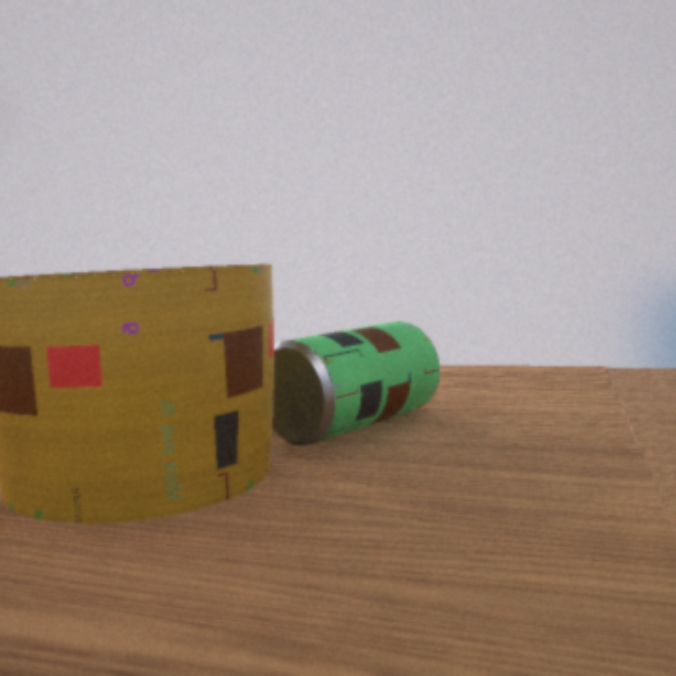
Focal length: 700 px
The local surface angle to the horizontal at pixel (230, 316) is 89°.
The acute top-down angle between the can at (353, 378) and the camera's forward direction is 41°.
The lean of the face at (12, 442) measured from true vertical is 5°.
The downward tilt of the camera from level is 7°.
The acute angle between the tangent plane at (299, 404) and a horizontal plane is 90°.
